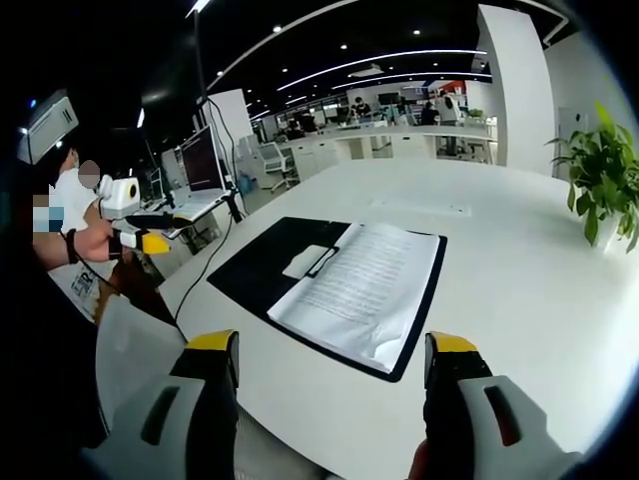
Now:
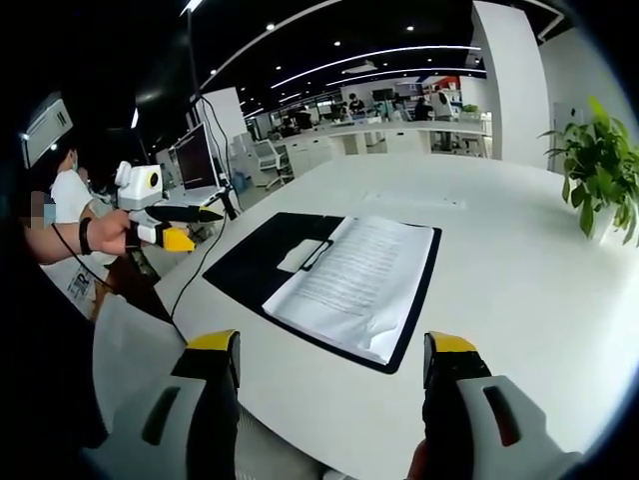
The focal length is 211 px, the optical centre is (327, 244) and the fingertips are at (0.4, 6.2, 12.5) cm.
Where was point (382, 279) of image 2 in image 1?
[388, 288]
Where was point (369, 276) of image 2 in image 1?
[375, 284]
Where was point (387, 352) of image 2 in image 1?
[391, 361]
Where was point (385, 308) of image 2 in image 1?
[391, 317]
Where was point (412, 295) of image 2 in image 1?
[417, 304]
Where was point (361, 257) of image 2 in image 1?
[367, 265]
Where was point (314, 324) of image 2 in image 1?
[319, 332]
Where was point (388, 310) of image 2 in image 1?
[393, 319]
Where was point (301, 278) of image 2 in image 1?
[306, 285]
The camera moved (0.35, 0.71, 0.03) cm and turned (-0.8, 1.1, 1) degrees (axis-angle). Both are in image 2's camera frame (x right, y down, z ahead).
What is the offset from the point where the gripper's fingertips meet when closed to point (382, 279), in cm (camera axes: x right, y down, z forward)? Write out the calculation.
Match in image 1: (388, 288)
Lens distortion: small
With the camera's turn undone = (388, 288) rotated by (0.8, -1.1, -1) degrees = (384, 284)
Disparity in y = 284 - 279 = 5 px, too small to triangulate
Estimated depth ~ 32.0 cm
Right of the camera ~ 8.6 cm
Down from the camera ~ 5.5 cm
Offset = (right, down, depth) - fingertips = (8.6, 5.5, 32.0) - (0.4, 6.2, 12.5) = (8.2, -0.7, 19.5) cm
Would the fingertips close on that exact spot? no
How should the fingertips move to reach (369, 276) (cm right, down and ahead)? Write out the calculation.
Match in image 1: (375, 284)
Lens distortion: small
With the camera's turn undone = (375, 284) rotated by (0.8, -1.1, -1) degrees = (371, 280)
Disparity in y = 280 - 276 = 4 px, too small to triangulate
Estimated depth ~ 33.1 cm
Right of the camera ~ 6.8 cm
Down from the camera ~ 5.1 cm
Offset = (right, down, depth) - fingertips = (6.8, 5.1, 33.1) - (0.4, 6.2, 12.5) = (6.4, -1.1, 20.6) cm
Would the fingertips close on that exact spot? no
